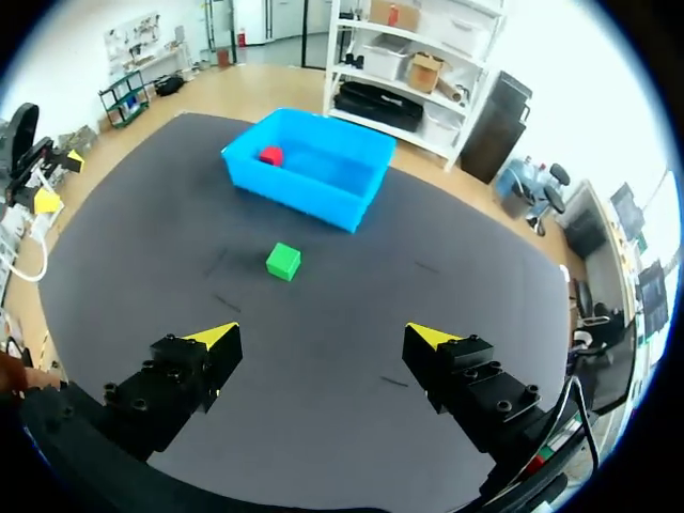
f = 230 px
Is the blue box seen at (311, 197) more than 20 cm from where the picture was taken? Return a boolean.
True
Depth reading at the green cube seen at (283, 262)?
Depth: 25.7 cm.
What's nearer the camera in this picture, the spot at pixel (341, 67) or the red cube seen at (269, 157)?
the red cube seen at (269, 157)
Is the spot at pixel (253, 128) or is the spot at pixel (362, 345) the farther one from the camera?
That would be the spot at pixel (253, 128).
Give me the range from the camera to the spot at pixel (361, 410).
Close to 20.2 cm.
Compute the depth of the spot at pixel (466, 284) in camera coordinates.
Roughly 29.3 cm.
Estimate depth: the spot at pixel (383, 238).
Approximately 31.9 cm.
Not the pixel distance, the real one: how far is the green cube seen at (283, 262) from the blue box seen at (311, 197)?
Straight line: 9.4 cm.
